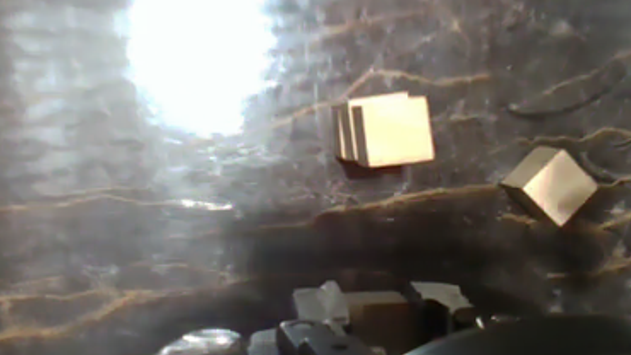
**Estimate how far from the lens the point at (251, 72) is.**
Roughly 0.284 m from the viewpoint.

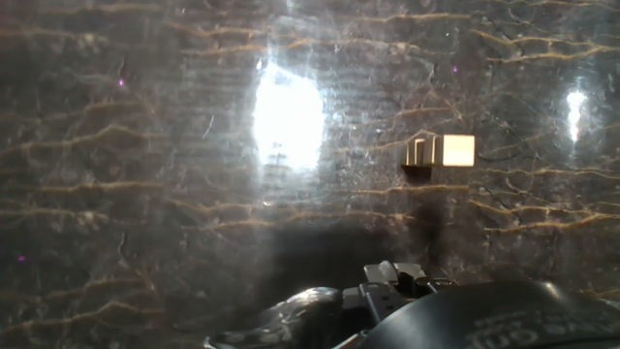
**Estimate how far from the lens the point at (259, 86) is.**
Roughly 0.367 m from the viewpoint.

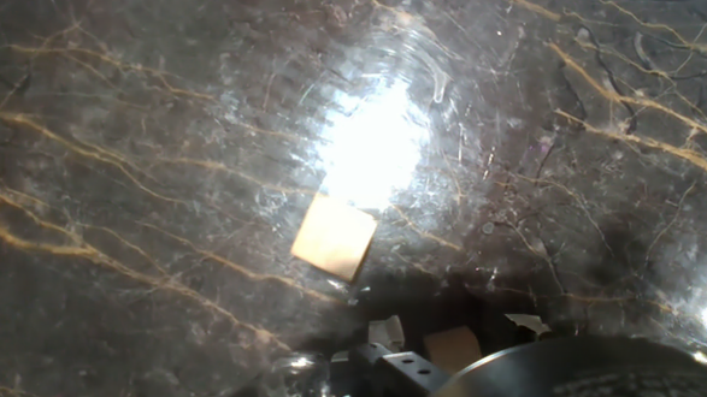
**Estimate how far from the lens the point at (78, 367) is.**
Roughly 0.230 m from the viewpoint.

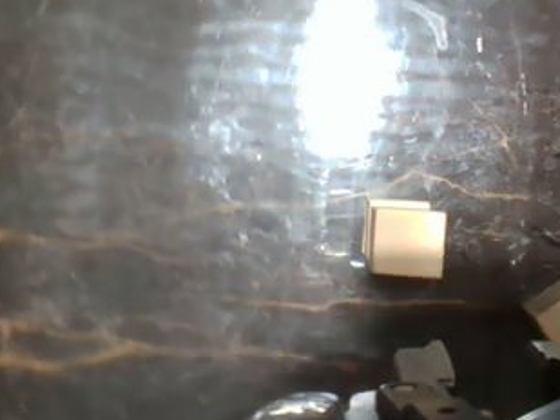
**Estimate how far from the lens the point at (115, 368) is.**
Roughly 0.312 m from the viewpoint.

